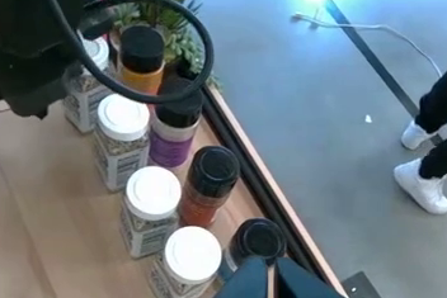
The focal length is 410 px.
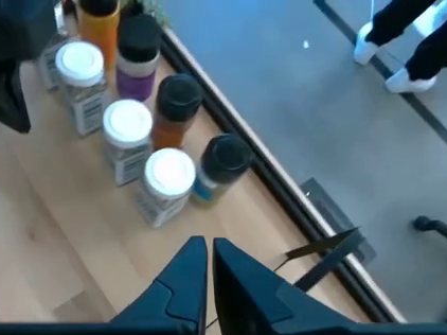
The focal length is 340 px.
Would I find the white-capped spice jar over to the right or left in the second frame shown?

left

